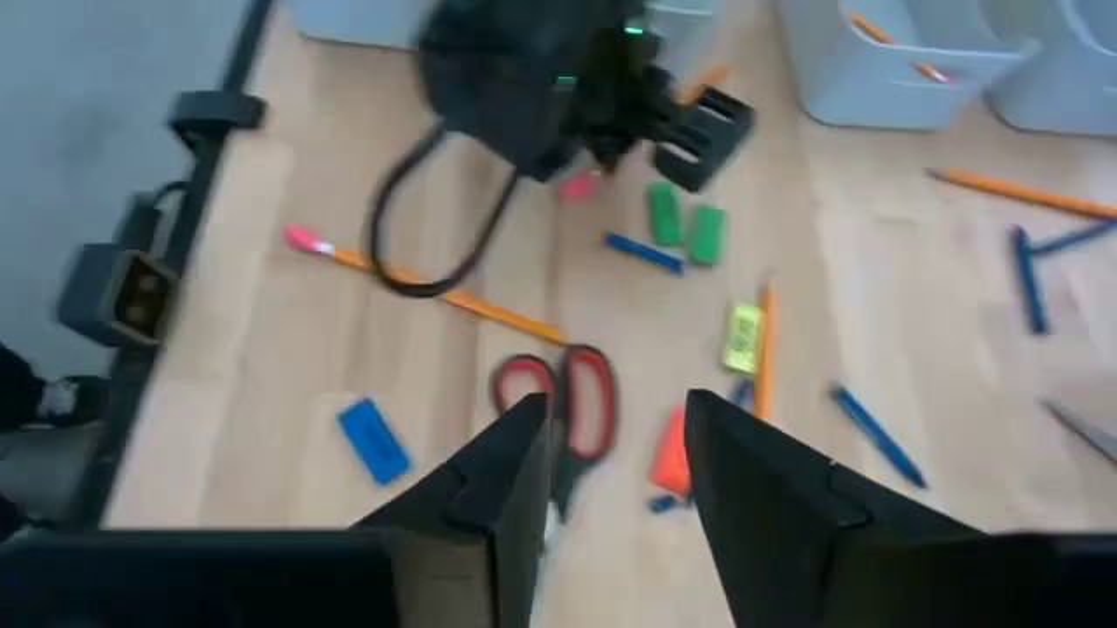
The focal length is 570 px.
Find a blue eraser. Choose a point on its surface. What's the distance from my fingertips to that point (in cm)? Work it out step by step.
Where the fingertips would meet: at (616, 413), depth ~ 10.9 cm
Blue eraser: at (370, 435), depth ~ 31.5 cm
Forward = object depth - fingertip depth = 31.5 - 10.9 = 20.6 cm
Right of the fingertips ~ -11.7 cm
Down from the fingertips ~ 4.7 cm
Total distance = sqrt(forward**2 + right**2 + down**2) = sqrt(20.6**2 + (-11.7)**2 + 4.7**2) = 24.2 cm
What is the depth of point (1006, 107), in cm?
46.0
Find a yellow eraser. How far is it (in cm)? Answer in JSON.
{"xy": [742, 342], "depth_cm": 36.0}
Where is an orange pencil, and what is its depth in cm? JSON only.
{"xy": [304, 241], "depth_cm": 35.5}
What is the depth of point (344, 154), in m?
0.39
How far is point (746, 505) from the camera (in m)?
0.08
